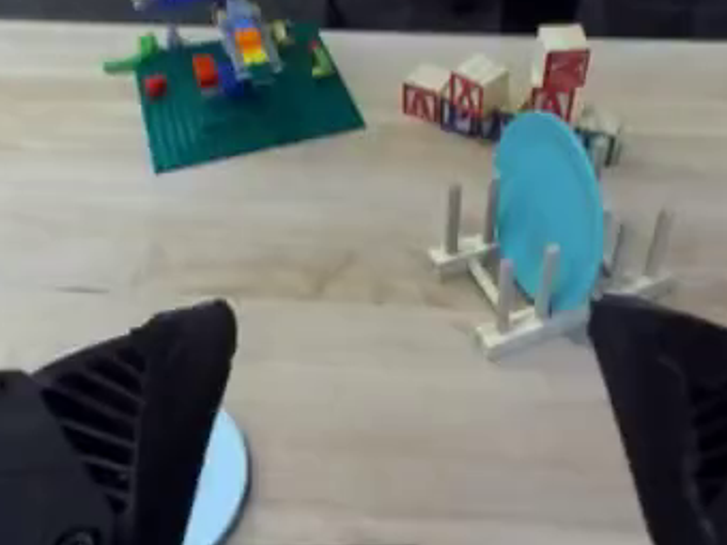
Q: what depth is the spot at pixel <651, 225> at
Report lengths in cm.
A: 51.5 cm
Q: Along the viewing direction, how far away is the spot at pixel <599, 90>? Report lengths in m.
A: 0.618 m
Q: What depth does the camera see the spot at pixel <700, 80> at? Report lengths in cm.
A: 62.3 cm
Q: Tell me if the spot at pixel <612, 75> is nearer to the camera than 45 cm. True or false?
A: False
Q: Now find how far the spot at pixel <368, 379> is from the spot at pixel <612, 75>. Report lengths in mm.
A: 352 mm
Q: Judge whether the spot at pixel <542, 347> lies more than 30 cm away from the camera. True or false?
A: True
